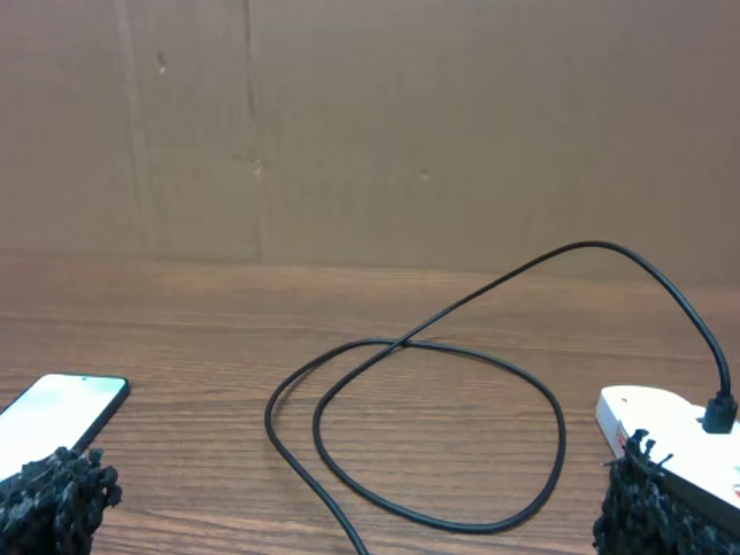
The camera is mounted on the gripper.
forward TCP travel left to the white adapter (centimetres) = 14.6
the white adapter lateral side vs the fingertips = right
